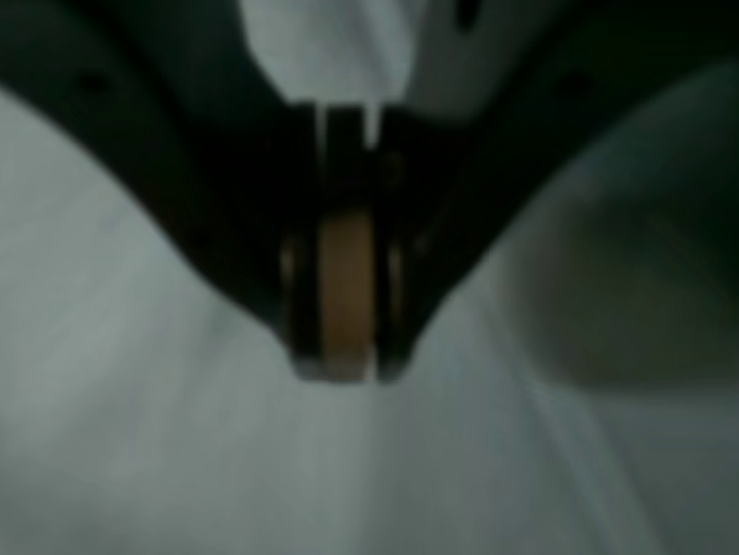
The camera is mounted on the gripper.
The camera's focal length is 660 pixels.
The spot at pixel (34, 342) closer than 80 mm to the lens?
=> no
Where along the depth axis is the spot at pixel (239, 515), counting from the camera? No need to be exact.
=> 165 mm
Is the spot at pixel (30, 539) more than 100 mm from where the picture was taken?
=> yes
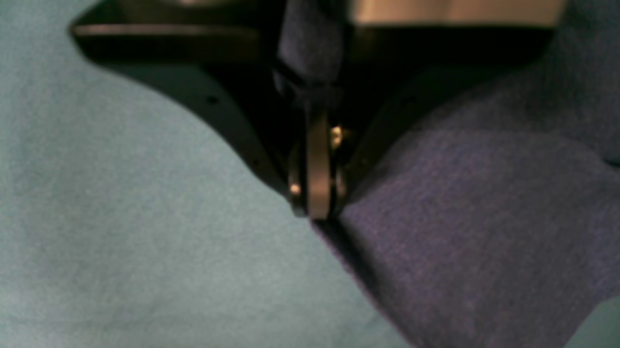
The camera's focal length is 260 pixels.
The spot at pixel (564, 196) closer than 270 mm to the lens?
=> yes
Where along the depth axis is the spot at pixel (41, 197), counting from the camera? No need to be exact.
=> 112 mm
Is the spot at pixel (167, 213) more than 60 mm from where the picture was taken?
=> yes
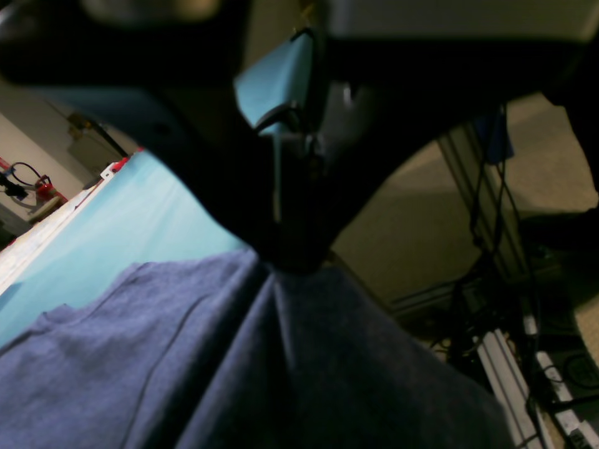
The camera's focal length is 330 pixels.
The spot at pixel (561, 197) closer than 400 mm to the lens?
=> no
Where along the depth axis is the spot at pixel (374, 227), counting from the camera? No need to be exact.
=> 1267 mm
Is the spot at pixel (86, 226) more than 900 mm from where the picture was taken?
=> no
